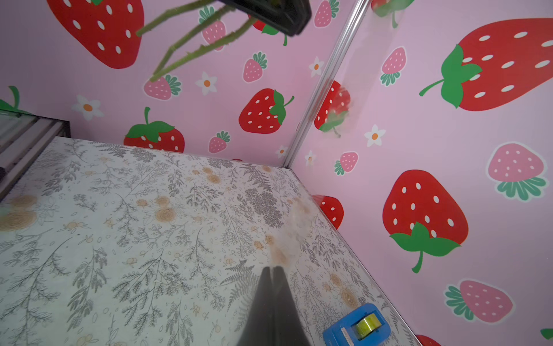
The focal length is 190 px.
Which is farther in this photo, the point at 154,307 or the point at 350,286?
the point at 350,286

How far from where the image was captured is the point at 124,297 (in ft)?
0.902

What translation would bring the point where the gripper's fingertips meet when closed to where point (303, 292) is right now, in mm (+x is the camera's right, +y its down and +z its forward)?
(61, 183, 302)

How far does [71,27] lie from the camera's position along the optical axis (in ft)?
1.403

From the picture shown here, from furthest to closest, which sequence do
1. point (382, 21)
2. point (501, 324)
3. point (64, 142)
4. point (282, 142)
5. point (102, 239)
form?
point (282, 142) > point (382, 21) > point (64, 142) > point (501, 324) > point (102, 239)

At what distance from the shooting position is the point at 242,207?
52.6cm

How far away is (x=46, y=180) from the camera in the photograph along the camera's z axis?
36.5cm

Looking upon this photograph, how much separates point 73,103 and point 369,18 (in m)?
0.896

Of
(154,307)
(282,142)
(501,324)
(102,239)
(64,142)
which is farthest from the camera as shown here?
(282,142)

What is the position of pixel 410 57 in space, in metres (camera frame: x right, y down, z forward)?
(0.368, -0.281, 0.520)

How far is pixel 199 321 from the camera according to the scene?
28.9 cm

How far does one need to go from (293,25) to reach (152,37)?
1.759 ft

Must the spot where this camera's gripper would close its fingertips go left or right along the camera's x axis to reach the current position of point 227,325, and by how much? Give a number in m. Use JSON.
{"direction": "left", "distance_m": 0.072}

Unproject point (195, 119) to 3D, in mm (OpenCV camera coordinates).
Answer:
(-258, -156, 640)

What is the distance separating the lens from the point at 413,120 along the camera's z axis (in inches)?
19.71

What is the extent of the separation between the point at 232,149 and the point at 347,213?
1.543ft

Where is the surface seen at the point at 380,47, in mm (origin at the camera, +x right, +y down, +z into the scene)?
(328, -351, 594)

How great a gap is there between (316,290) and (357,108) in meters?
0.518

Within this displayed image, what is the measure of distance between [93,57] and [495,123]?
0.892 meters

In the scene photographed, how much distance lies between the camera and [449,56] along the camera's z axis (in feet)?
1.479

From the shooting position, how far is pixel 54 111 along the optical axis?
492mm

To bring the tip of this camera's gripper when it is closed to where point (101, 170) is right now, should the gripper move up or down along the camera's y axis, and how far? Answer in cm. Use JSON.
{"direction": "up", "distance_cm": 4.8}

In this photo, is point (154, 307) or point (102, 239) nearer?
point (154, 307)

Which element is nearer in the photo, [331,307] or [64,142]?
[331,307]

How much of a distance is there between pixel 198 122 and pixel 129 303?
49.8cm

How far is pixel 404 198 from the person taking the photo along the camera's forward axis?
499 millimetres

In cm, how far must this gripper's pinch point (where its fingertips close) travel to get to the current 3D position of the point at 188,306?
28.2
